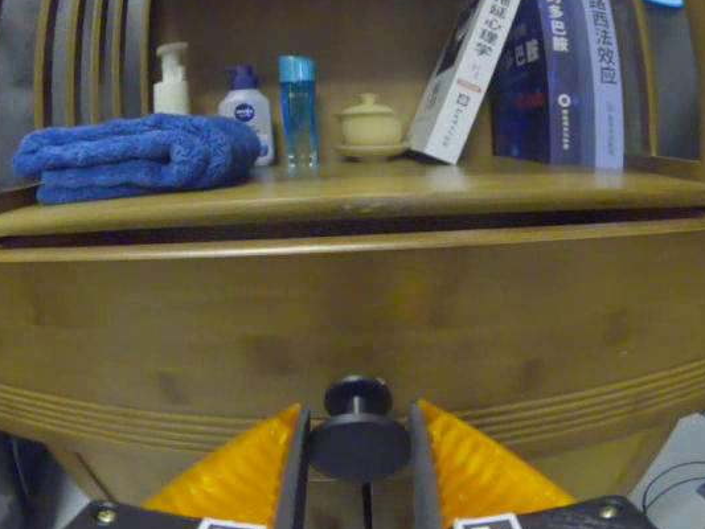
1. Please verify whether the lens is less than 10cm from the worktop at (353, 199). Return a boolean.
false
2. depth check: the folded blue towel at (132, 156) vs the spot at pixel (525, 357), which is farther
the folded blue towel at (132, 156)
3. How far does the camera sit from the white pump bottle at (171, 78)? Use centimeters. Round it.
approximately 45cm
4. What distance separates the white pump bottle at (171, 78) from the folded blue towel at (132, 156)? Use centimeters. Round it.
approximately 27cm
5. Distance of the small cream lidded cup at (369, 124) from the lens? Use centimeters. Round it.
approximately 44cm
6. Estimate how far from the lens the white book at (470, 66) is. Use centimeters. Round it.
approximately 36cm
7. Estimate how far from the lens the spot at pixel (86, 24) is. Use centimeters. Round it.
approximately 33cm
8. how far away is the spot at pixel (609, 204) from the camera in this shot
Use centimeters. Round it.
approximately 22cm
